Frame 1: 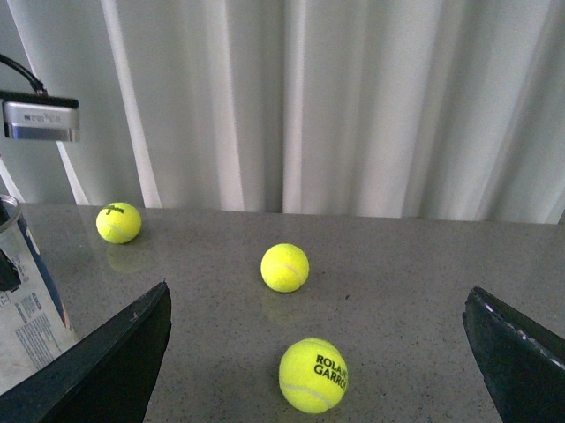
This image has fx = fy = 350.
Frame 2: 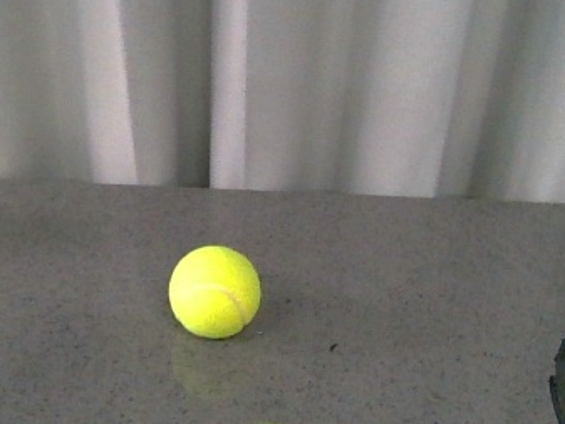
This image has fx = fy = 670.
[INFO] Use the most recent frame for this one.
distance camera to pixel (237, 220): 26 inches.
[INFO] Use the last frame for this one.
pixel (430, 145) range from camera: 27 inches.
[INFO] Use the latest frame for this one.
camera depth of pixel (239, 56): 24 inches.
